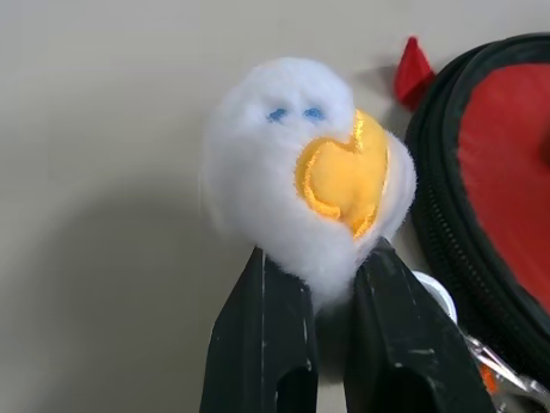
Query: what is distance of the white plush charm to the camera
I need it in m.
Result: Roughly 0.074 m.
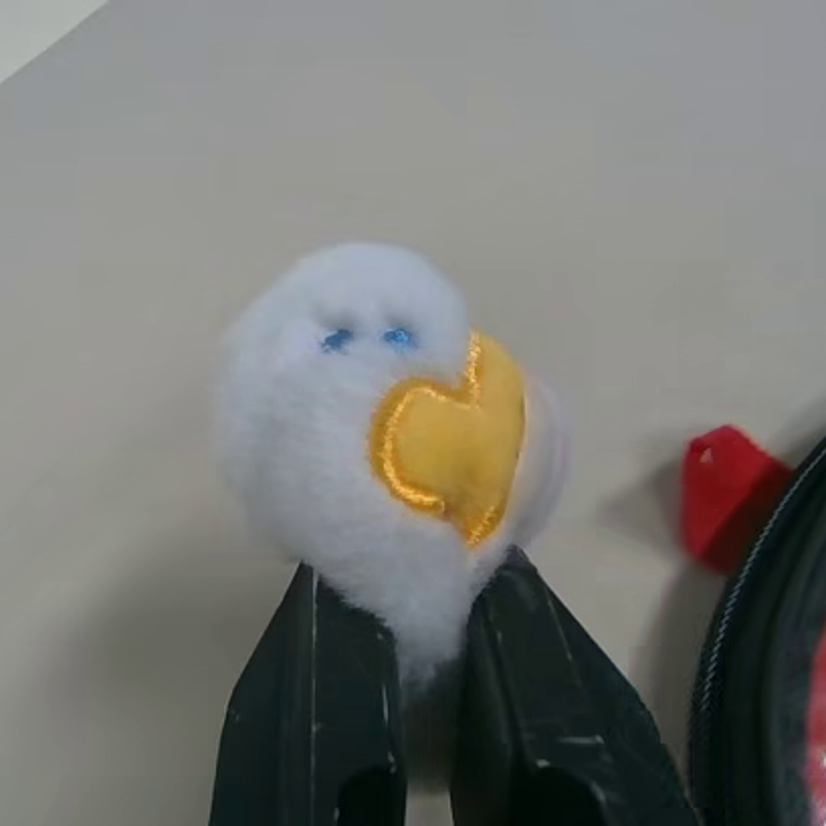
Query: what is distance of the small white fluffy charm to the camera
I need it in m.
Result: Roughly 0.076 m.
